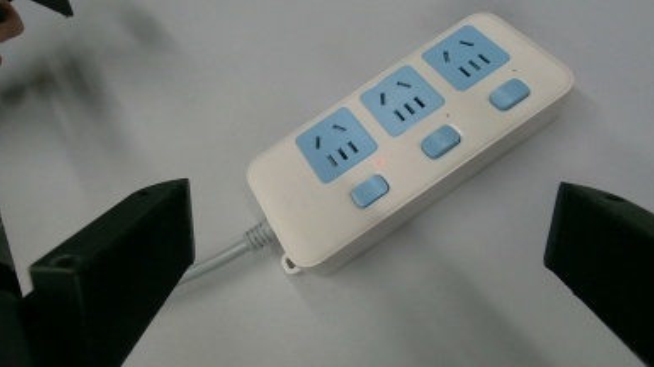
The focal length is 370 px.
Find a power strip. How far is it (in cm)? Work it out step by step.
Pixel: (449, 107)
Edge pixels: (274, 227), (541, 49)
Span in the image = sqrt((541 - 274)^2 + (227 - 49)^2) = 321 px
True span ≈ 16.4 cm
Distance = focal length * true span / span in the image = 370 * 16.4 / 321 = 18.9 cm
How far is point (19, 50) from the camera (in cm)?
37.5
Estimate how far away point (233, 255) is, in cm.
19.6
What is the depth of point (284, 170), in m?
0.196
